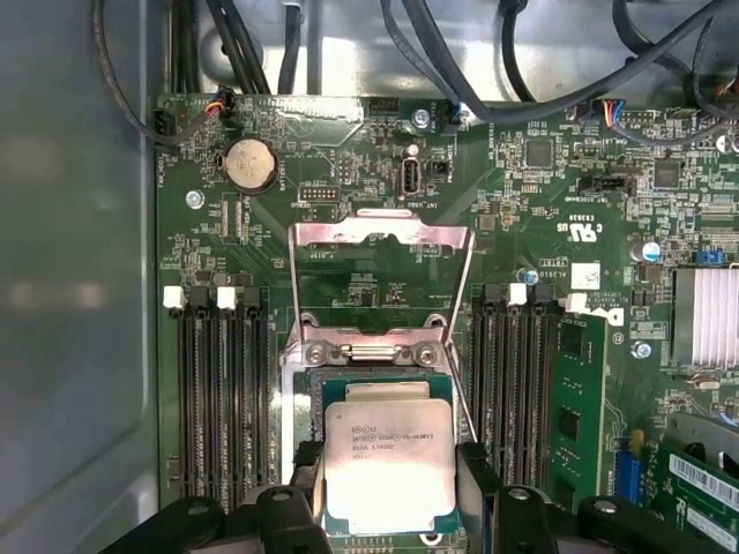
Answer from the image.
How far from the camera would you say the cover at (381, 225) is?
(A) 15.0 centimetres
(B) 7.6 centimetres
A
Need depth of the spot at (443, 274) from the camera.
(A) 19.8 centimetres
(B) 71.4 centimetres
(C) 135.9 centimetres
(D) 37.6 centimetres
A
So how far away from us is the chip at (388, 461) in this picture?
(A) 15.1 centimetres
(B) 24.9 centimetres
A
